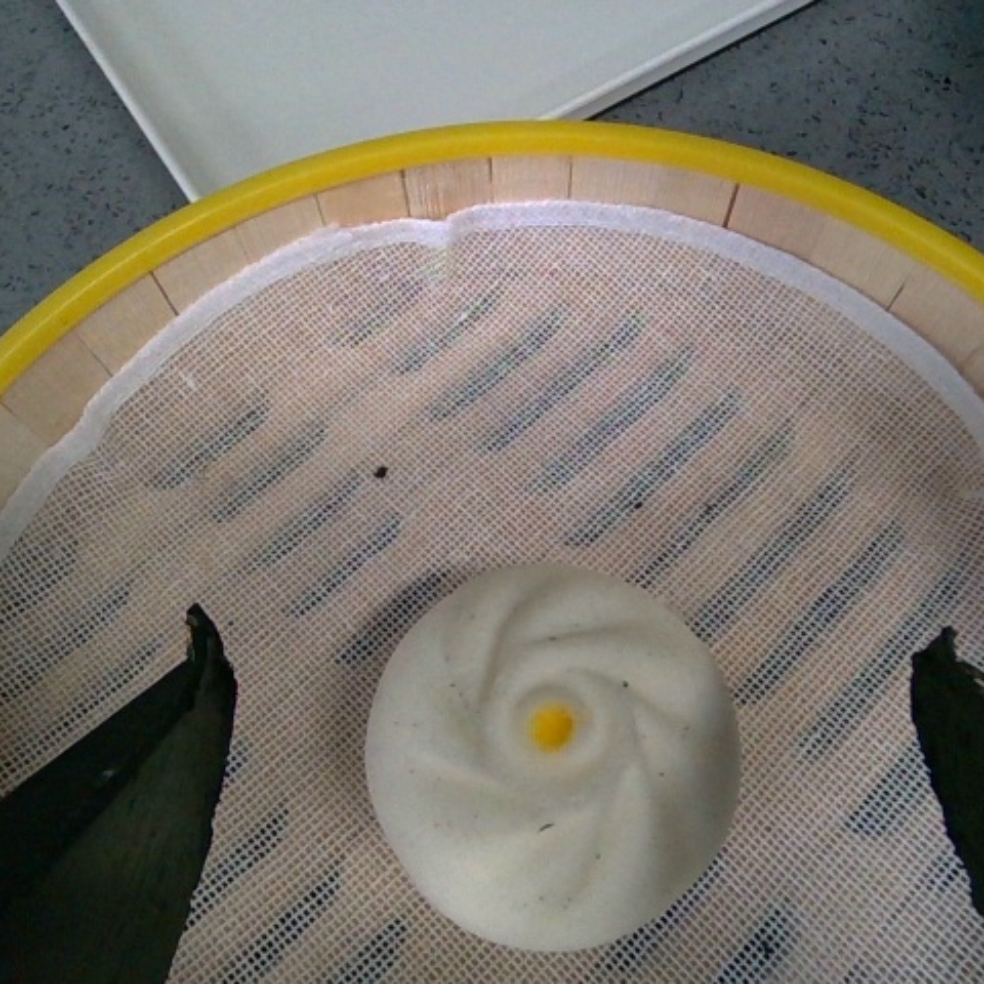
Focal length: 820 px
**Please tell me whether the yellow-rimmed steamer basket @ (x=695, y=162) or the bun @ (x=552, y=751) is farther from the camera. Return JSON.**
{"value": "yellow-rimmed steamer basket"}

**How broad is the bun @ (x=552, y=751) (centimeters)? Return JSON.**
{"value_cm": 5.4}

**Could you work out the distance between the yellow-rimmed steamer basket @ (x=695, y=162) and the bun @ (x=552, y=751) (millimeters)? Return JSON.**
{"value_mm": 111}

